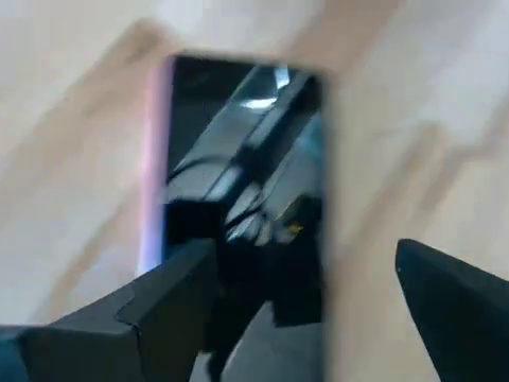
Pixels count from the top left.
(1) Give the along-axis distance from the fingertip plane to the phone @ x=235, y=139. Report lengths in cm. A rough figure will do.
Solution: Approx. 4 centimeters.
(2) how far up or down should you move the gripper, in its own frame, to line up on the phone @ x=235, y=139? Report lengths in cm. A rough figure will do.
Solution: Up 3 centimeters.
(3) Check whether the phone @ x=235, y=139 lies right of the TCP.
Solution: No
